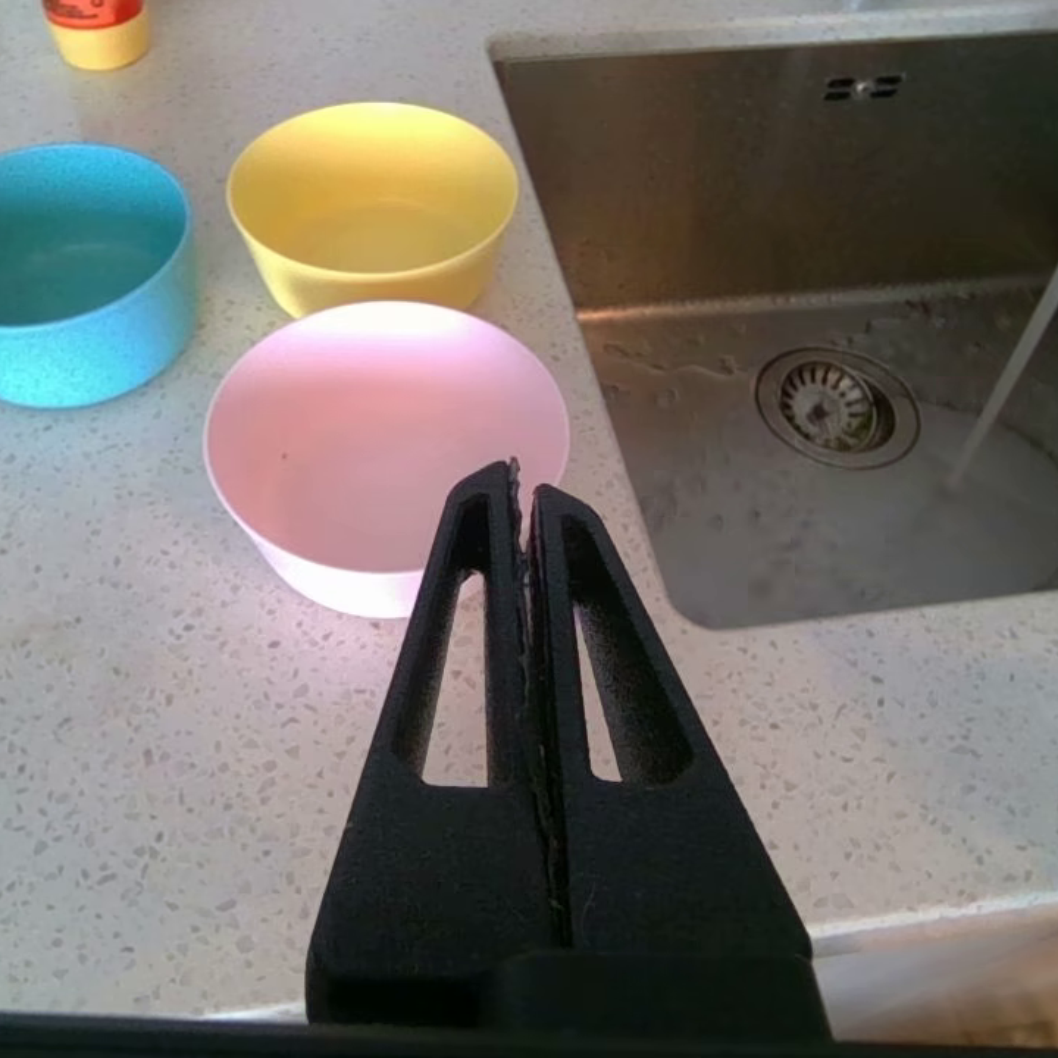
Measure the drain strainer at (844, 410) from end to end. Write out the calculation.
Actual size ≈ 12.1 cm
Opposite edges: (757, 381), (917, 434)
Apparent size = √((917 - 757)² + (434 - 381)²) = 169 px
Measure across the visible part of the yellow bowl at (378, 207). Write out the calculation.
Actual size ≈ 11.9 cm
Opposite edges: (233, 214), (516, 201)
Apparent size = √((516 - 233)² + (214 - 201)²) = 283 px
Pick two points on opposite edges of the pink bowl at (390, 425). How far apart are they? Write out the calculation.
Actual size ≈ 11.6 cm
Opposite edges: (257, 546), (497, 330)
Apparent size = √((497 - 257)² + (546 - 330)²) = 323 px
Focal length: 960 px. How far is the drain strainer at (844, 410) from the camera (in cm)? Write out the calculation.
Distance from the camera = focal length · actual size / apparent size = 960 · 12.1 / 169 = 68.7 cm
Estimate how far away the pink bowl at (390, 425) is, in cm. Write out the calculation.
Distance from the camera = focal length · actual size / apparent size = 960 · 11.6 / 323 = 34.5 cm
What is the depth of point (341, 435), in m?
0.372
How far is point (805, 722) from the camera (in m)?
0.309
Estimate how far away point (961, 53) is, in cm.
62.1
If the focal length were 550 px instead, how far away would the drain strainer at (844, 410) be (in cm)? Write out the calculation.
Distance from the camera = focal length · actual size / apparent size = 550 · 12.1 / 169 = 39.4 cm
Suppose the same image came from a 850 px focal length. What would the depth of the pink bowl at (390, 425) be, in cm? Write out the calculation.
Distance from the camera = focal length · actual size / apparent size = 850 · 11.6 / 323 = 30.5 cm
